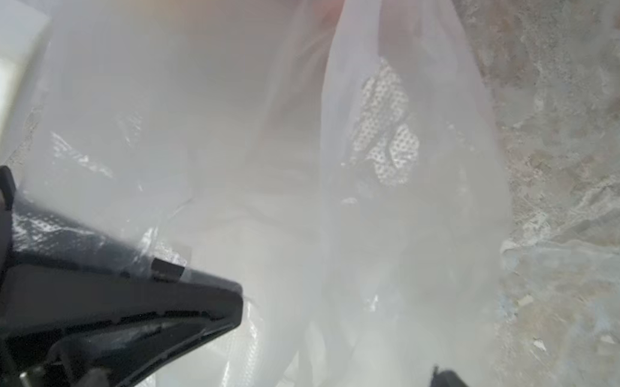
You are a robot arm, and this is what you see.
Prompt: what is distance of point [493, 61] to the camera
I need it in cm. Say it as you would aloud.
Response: Thirty-four centimetres.

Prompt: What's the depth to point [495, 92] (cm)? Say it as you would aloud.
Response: Thirty-four centimetres.

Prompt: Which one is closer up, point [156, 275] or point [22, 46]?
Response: Point [22, 46].

